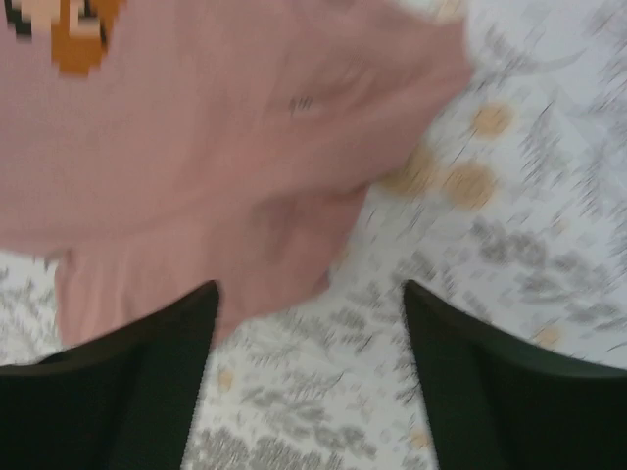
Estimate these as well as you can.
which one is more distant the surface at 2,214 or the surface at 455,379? The surface at 2,214 is farther.
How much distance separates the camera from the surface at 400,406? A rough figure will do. Close to 263mm.
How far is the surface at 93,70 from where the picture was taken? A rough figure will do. About 263mm.
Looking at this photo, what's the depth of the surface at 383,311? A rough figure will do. Looks like 253mm.
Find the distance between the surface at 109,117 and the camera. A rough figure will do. It's 267mm away.
